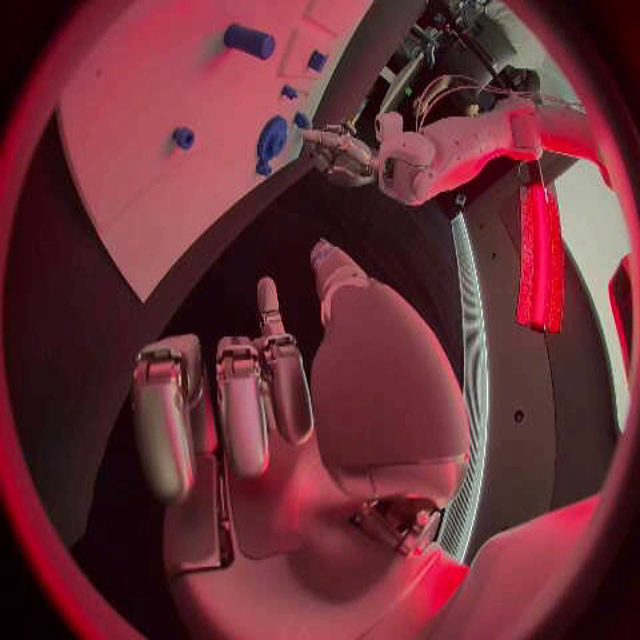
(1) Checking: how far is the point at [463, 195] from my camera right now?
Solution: It's roughly 1.850m from the lens.
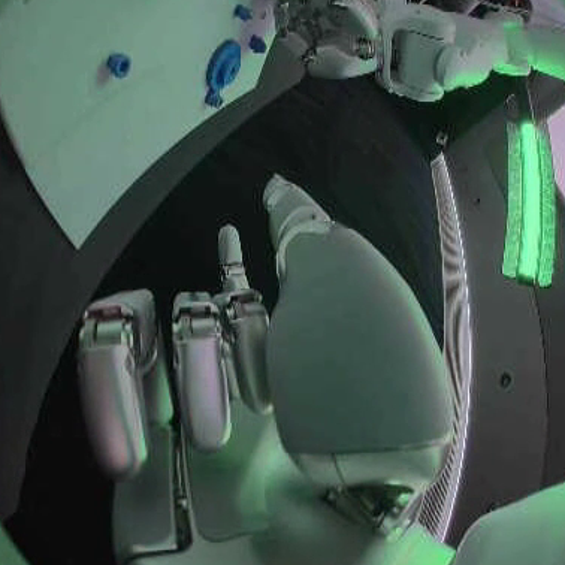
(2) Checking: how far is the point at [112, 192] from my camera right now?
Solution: It's roughly 0.169m from the lens.
